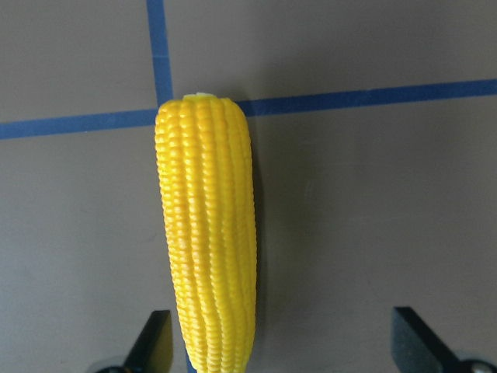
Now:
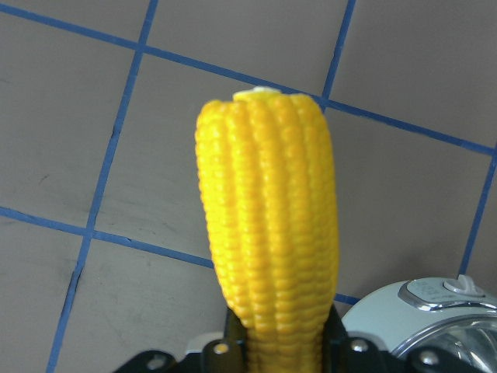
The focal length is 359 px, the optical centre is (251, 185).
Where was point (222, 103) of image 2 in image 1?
moved
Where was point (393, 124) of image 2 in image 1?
out of view
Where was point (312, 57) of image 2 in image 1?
out of view
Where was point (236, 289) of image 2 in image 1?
moved
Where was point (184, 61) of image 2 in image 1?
[262, 110]
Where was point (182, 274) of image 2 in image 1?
out of view
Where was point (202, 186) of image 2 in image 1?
moved
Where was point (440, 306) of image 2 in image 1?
out of view
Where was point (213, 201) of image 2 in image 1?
moved
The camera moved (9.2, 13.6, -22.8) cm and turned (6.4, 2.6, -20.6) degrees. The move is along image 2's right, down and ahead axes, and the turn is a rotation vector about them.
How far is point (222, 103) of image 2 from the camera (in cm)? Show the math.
In image 1: it moved, so can't triangulate
Depth: about 12.1 cm
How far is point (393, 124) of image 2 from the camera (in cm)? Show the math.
In image 1: out of view, so can't triangulate
Depth: about 46.6 cm
